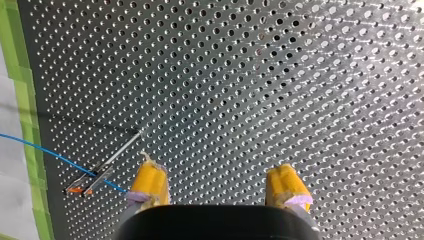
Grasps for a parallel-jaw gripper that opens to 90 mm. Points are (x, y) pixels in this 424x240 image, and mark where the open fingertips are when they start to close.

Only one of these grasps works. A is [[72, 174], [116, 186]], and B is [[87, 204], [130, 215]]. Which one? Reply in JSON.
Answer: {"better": "A", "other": "misses"}

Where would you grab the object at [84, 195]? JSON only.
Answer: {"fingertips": [[63, 178], [114, 174]]}

